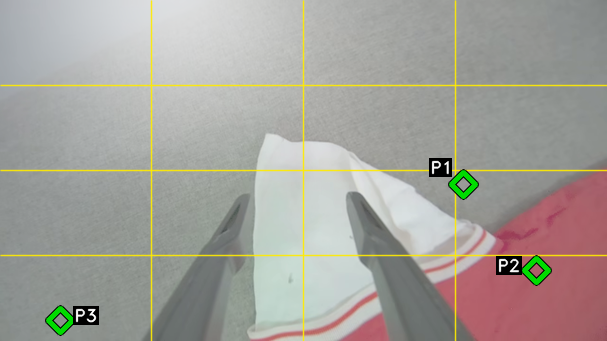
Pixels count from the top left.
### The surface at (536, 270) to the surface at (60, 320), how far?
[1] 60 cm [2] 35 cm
2

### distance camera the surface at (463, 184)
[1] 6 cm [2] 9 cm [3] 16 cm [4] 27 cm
3

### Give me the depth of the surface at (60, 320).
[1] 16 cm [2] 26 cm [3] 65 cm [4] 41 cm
1

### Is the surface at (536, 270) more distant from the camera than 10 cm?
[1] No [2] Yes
2

